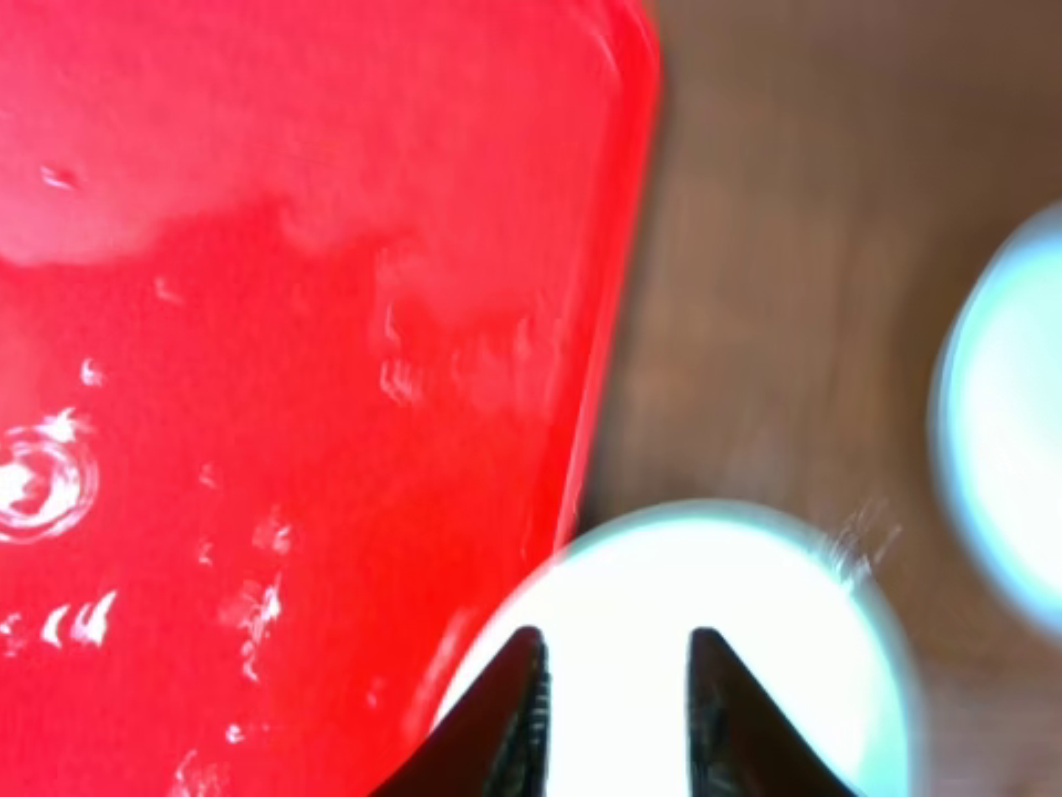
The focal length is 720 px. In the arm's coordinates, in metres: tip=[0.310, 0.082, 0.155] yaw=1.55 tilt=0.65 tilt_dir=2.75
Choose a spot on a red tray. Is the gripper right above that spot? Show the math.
Red tray: pixel (277, 202)
Where the gripper would land: (495, 570)
Error right in the image ≈ -0.082 m
Error up in the image ≈ 0.127 m
Image right, in the arm's axes = (cos(yaw), sin(yaw)) = (cos(1.55), sin(1.55)) = (0.021, 1.000)
Image up, in the arm's axes = (-sin(yaw), cos(yaw)) = (-1.000, 0.021)
Move = error right × image right + error up × image up = -0.082 × (0.021, 1.000) + 0.127 × (-1.000, 0.021) = (-0.129, -0.079) m
Goal = tip + move = (0.310, 0.082) + (-0.129, -0.079) = (0.181, 0.003) m
Length of the move = √((-0.129)² + (-0.079)²) = 0.151 m
Lined up (within 0.02 m)? 0.151 ≥ 0.02, so no
